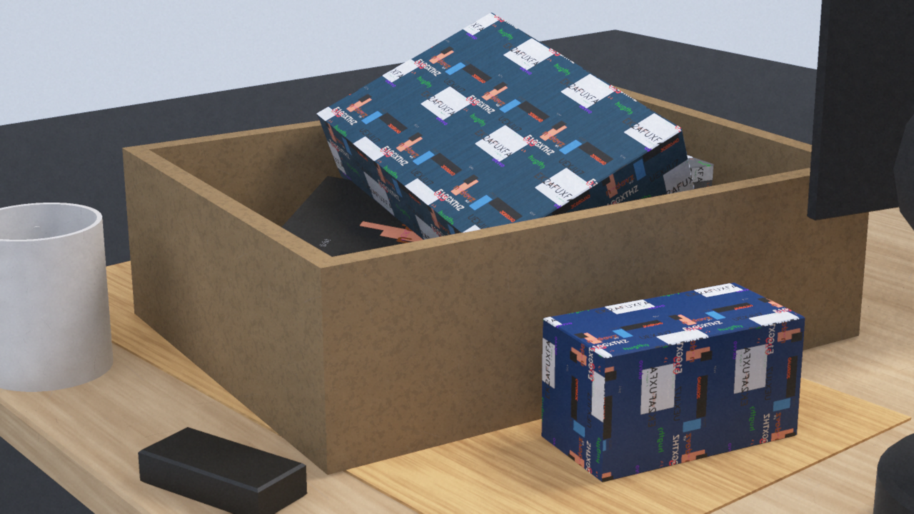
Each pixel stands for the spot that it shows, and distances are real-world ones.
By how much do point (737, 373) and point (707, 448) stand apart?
46mm

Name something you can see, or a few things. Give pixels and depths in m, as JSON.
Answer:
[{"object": "box", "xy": [499, 136], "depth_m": 1.026}, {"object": "block", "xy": [222, 472], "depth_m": 0.833}]

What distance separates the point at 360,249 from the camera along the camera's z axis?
1023mm

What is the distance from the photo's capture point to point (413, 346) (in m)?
0.878

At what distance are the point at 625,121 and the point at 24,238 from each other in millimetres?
397

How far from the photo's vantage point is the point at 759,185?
98.2cm

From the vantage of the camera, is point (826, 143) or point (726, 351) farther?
point (826, 143)

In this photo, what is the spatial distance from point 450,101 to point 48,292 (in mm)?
294

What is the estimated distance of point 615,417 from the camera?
0.851 metres

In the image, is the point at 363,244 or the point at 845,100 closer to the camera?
the point at 845,100

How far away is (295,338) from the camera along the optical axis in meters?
0.876

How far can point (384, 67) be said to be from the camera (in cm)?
653.0

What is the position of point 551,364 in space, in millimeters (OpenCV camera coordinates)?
(53, 60, 891)

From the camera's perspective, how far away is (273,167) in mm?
1125

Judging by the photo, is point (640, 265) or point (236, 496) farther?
point (640, 265)

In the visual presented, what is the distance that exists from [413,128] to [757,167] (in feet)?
0.804

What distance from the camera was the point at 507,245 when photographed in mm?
893

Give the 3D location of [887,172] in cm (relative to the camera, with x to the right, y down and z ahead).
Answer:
(26.0, -5.1, 95.7)
